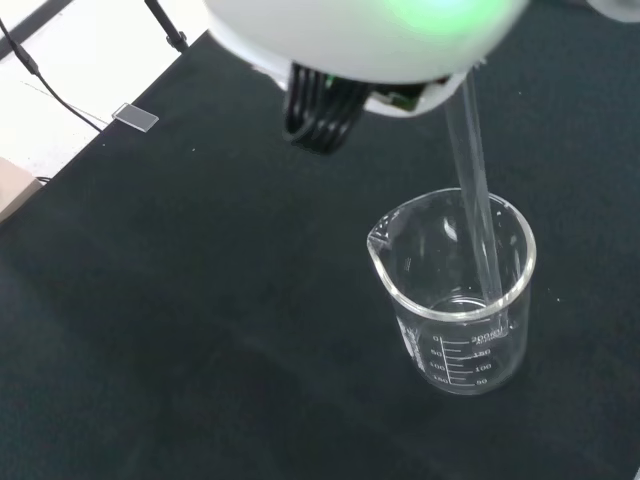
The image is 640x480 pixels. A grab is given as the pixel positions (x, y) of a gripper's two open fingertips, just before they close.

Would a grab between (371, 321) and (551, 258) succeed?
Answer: Yes

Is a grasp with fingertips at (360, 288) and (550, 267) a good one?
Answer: Yes

